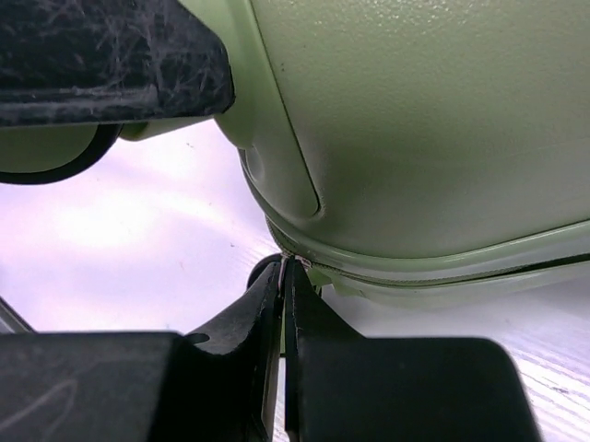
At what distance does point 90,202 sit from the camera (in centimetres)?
41.9

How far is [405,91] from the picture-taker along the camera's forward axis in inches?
3.14

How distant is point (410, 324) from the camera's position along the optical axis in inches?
9.76

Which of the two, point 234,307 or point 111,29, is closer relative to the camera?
point 111,29

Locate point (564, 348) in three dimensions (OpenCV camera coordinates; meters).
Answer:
(0.160, 0.073, 0.214)

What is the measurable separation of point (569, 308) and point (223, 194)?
282 millimetres

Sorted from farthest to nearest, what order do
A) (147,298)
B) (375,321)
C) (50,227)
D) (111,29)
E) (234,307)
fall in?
1. (50,227)
2. (147,298)
3. (375,321)
4. (234,307)
5. (111,29)

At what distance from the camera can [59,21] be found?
6.1 cm

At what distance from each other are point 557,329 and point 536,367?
1.05 inches

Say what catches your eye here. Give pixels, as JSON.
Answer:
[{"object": "shell", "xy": [433, 120]}]

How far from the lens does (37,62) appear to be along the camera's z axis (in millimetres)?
62

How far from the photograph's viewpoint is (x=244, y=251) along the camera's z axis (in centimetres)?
31.9

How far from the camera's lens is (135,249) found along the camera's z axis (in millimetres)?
363

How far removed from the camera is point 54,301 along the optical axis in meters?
0.37

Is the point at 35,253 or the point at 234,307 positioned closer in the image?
the point at 234,307

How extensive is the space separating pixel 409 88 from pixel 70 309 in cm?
38.3

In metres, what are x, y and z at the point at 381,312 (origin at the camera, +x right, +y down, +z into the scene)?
(0.062, 0.061, 0.257)

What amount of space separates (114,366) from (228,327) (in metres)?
0.05
